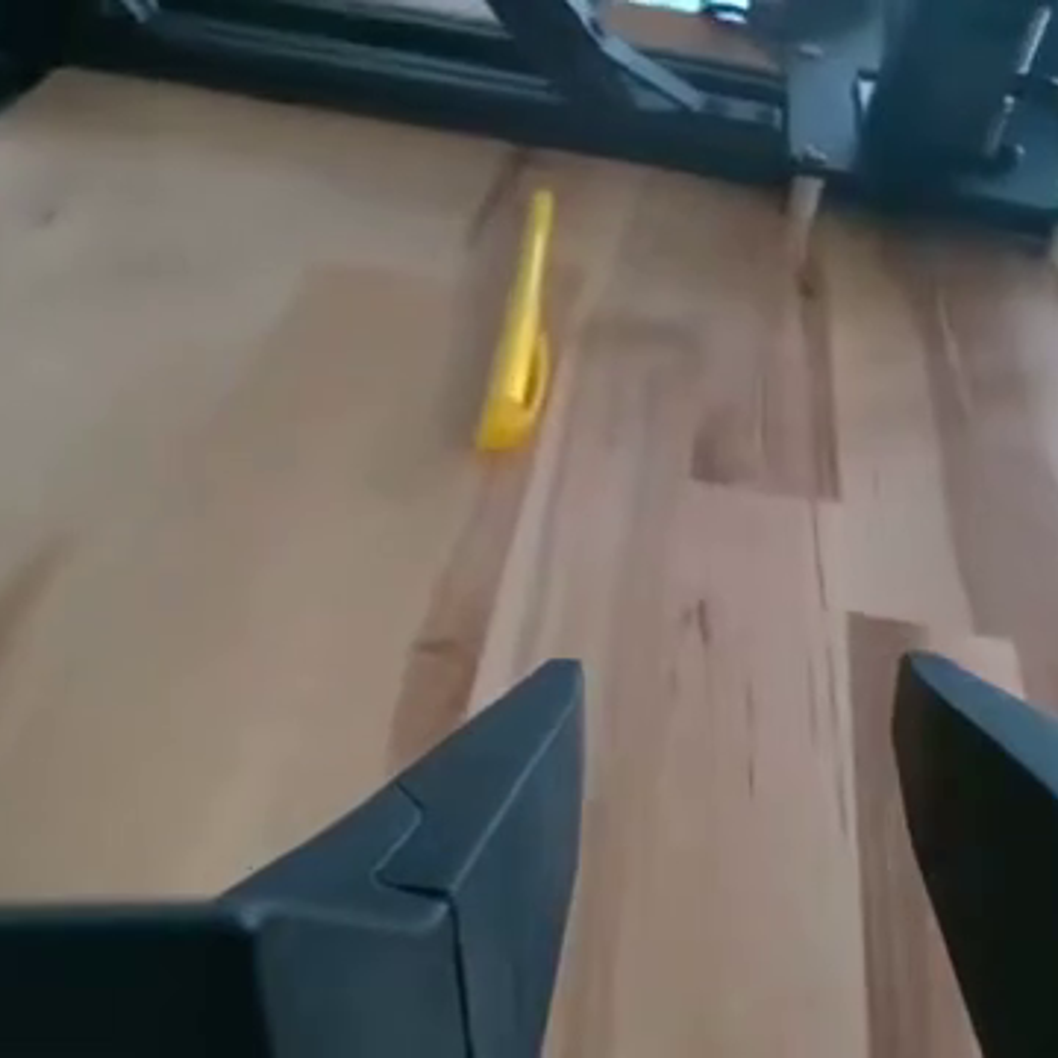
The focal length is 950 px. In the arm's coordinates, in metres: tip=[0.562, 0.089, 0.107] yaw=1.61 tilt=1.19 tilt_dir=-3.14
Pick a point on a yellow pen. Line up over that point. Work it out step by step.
Yellow pen: pixel (524, 324)
Going straight down, the gripper lands at: (650, 1010)
Offset right in the image ≈ -0.042 m
Offset up in the image ≈ 0.189 m
Image right, in the arm's axes = (cos(yaw), sin(yaw)) = (cos(1.61), sin(1.61)) = (-0.039, 0.999)
Image up, in the arm's axes = (-sin(yaw), cos(yaw)) = (-0.999, -0.039)
Move = offset right × image right + offset up × image up = -0.042 × (-0.039, 0.999) + 0.189 × (-0.999, -0.039) = (-0.187, -0.049) m
Target = tip + move = (0.562, 0.089) + (-0.187, -0.049) = (0.375, 0.040) m
Distance to move = √((-0.187)² + (-0.049)²) = 0.193 m
Lined up to begin with (within 0.02 m)? 0.193 ≥ 0.02, so no
